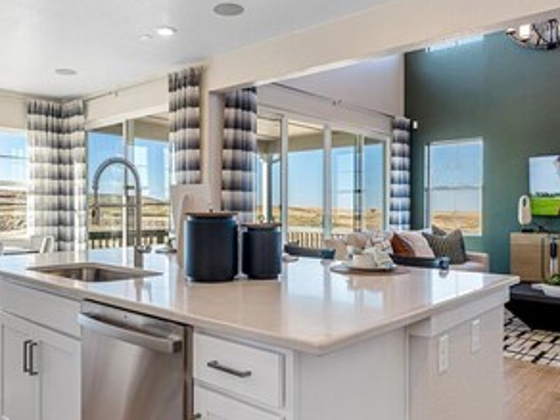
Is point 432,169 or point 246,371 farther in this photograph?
point 432,169

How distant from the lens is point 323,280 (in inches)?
84.2

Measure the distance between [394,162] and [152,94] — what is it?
389 centimetres

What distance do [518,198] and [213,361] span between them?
22.1 ft

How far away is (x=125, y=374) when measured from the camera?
1687mm

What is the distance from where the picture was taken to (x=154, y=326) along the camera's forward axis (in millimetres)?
1600

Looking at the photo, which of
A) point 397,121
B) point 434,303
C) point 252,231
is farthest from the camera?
point 397,121

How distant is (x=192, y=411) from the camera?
151cm

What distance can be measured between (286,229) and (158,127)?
2.15m

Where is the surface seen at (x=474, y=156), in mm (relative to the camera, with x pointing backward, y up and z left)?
(-7760, 796, -2885)

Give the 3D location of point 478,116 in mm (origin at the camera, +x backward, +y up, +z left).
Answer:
(-7675, 1380, -2906)

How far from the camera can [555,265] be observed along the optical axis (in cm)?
644

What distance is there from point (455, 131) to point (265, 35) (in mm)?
4342

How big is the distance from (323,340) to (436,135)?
24.4 feet

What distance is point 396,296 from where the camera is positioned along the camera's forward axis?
181cm

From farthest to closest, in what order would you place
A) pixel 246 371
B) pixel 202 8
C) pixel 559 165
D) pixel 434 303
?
pixel 559 165 > pixel 202 8 > pixel 434 303 > pixel 246 371

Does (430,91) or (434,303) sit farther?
(430,91)

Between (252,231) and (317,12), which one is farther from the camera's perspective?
(317,12)

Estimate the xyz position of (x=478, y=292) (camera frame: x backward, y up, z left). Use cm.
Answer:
(-195, -31, -74)

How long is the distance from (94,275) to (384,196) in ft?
19.9

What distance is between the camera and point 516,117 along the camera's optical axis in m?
7.29

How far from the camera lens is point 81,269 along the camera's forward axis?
2.62 meters

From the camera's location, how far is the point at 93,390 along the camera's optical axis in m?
1.83
